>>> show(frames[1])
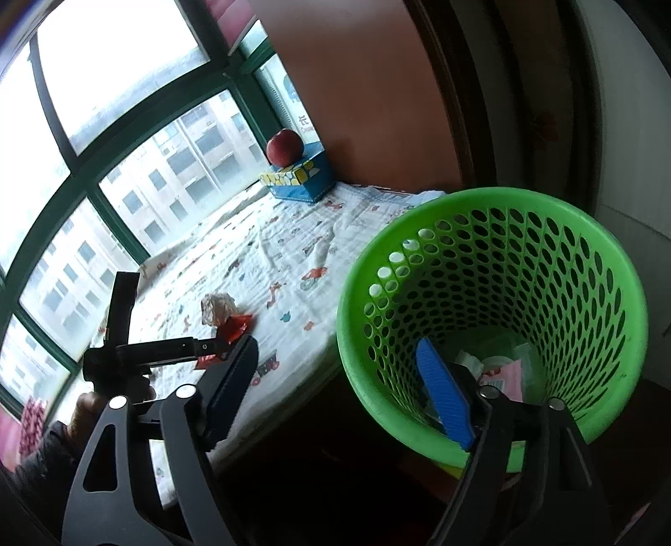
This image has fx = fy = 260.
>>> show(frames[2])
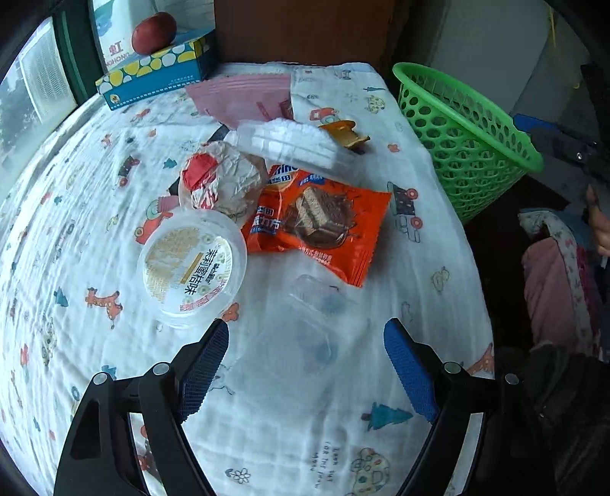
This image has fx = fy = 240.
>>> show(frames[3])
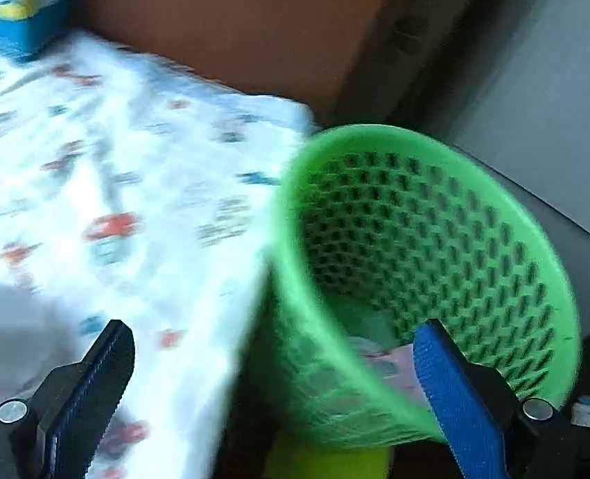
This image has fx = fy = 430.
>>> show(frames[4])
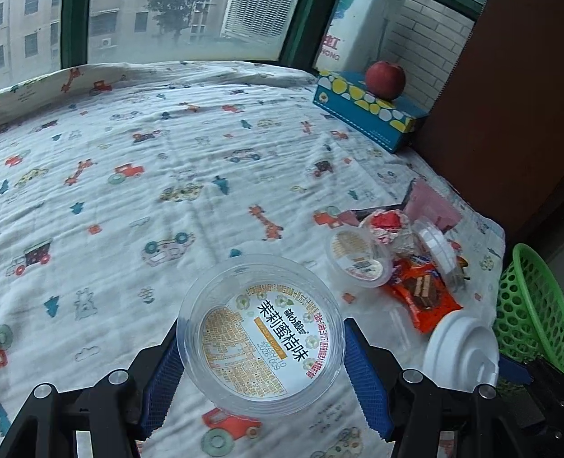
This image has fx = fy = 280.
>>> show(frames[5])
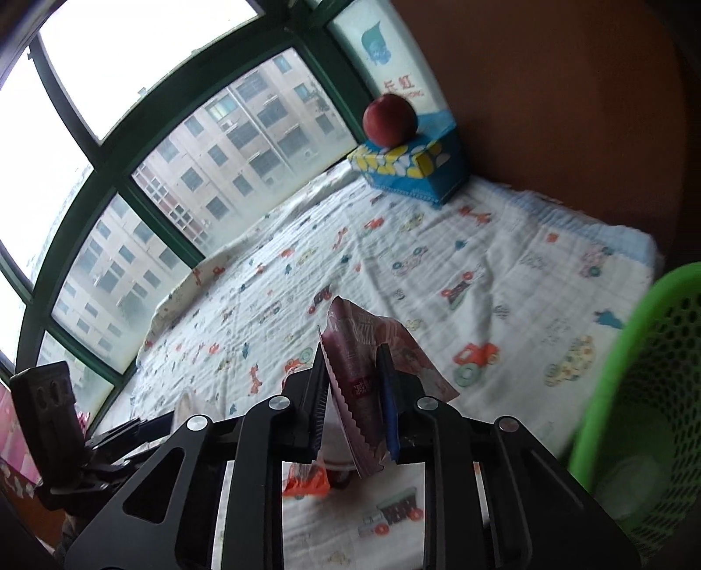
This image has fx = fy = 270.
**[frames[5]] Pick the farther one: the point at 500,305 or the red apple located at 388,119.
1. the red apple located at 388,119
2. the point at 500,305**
1.

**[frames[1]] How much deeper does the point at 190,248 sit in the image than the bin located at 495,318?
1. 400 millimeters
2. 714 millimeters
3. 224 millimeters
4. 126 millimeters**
1.

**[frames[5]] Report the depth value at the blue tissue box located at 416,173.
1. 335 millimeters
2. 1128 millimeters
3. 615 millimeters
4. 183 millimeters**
1.

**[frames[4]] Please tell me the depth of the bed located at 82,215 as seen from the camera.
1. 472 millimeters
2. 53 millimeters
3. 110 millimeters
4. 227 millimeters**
4.

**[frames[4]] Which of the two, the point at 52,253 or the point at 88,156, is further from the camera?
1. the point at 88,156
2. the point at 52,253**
1.

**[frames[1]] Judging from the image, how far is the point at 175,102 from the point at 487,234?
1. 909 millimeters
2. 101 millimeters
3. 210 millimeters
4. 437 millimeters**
1.

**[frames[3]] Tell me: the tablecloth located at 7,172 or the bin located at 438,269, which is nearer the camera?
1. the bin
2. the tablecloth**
2.

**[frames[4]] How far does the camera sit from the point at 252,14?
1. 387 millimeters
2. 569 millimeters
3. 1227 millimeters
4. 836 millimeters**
2.

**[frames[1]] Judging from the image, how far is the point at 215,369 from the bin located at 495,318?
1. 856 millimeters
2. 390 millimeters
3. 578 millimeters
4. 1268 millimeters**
2.

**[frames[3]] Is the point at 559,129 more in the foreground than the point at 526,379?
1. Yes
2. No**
2.

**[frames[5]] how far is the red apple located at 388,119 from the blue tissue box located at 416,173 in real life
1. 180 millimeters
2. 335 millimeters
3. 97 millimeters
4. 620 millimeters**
3.

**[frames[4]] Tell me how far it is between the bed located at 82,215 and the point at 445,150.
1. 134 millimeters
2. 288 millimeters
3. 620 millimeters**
3.

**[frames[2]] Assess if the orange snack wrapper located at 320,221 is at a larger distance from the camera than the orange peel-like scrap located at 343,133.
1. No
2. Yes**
1.

